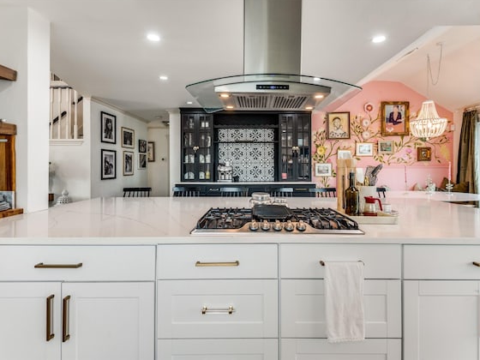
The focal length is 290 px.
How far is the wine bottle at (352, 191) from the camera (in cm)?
162.0
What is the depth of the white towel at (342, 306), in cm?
115.4
